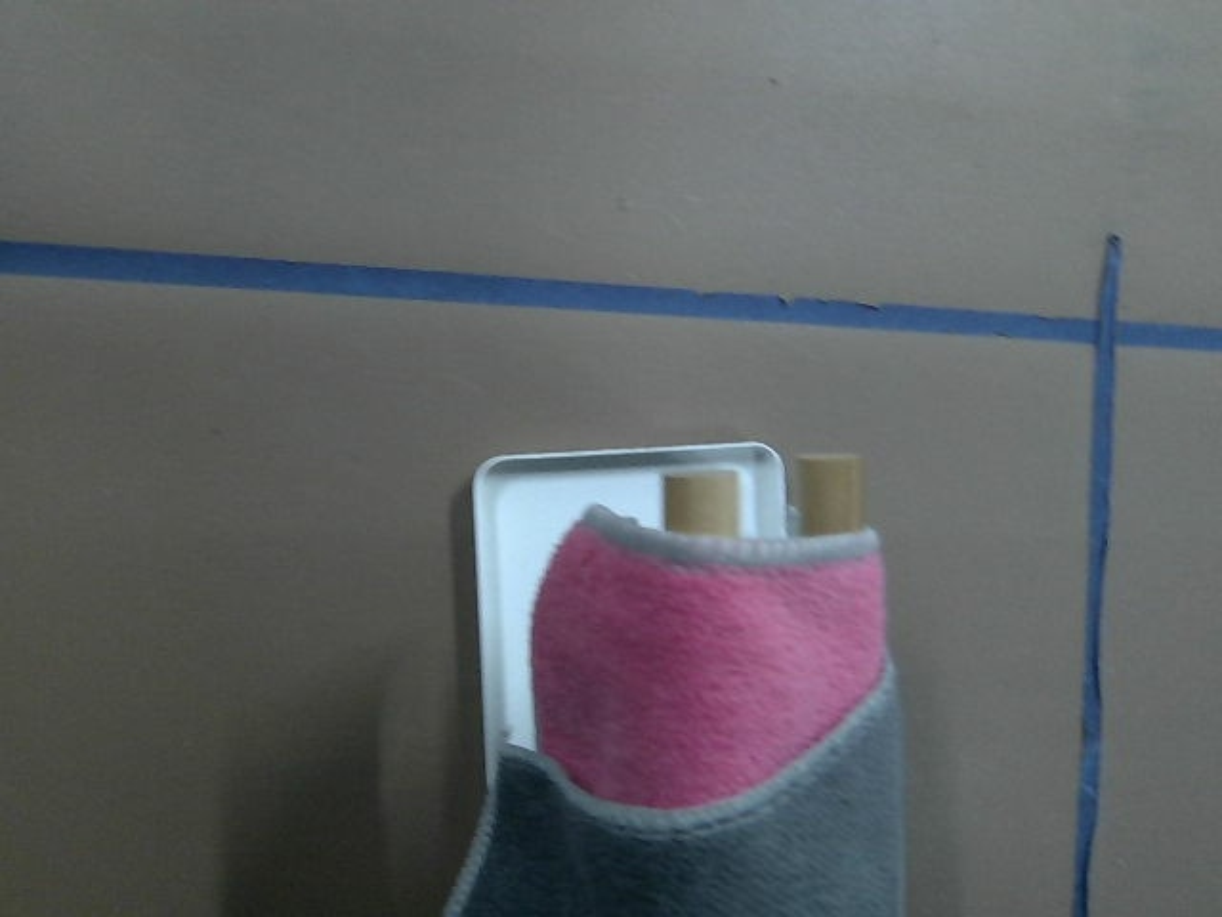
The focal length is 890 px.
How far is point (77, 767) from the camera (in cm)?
27.3
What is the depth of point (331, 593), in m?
0.288
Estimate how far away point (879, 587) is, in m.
0.193
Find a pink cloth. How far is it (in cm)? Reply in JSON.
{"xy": [690, 677], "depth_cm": 17.6}
